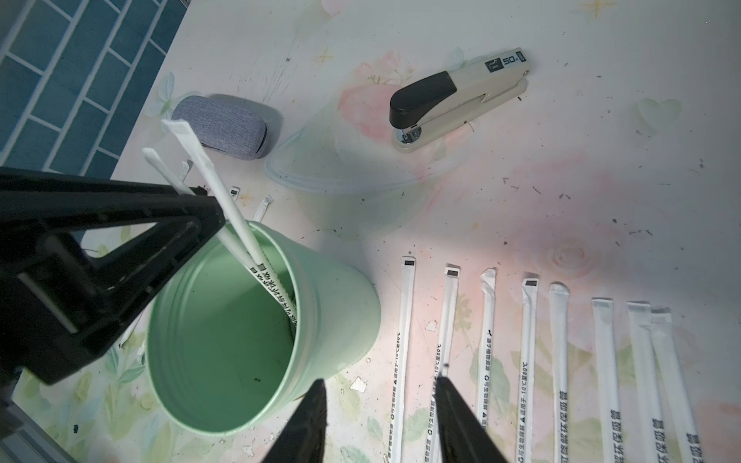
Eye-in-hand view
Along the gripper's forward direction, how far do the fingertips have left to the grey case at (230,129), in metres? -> Around 0.308 m forward.
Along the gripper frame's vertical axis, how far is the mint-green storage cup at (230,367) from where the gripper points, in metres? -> The gripper should go 0.076 m down.
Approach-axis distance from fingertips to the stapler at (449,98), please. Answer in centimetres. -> 23.2 cm in the pointing direction.
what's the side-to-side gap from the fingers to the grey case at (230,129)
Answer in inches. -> From here, 7.7 in to the left.
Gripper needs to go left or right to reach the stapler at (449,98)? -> That's right.
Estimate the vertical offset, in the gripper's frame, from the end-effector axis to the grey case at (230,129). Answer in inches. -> It's 2.2 in up.
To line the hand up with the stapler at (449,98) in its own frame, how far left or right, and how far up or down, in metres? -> Move 0.073 m to the right and 0.090 m up.
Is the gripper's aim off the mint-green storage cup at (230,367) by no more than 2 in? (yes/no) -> no
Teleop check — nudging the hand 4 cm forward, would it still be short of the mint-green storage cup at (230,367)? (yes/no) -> yes
